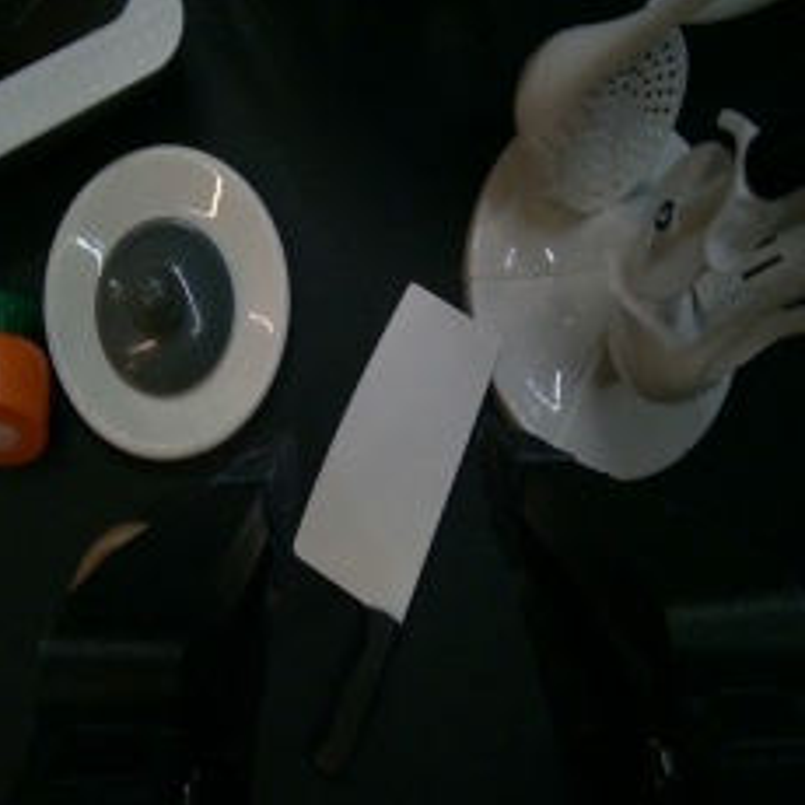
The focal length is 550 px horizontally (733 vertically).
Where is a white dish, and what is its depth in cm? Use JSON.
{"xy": [204, 190], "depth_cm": 23.4}
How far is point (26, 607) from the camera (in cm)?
21.7
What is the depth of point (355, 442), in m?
0.240
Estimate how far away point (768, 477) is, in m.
0.271
